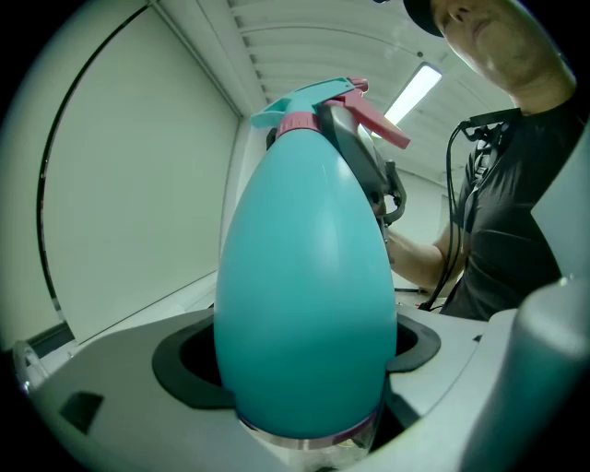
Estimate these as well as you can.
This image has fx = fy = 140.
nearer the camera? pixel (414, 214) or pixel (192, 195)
pixel (192, 195)
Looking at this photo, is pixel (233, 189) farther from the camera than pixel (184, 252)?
yes
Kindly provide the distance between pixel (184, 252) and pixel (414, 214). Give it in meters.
3.96
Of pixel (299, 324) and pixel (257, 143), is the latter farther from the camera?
yes
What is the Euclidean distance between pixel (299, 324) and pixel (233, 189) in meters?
2.01
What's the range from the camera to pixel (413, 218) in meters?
2.52
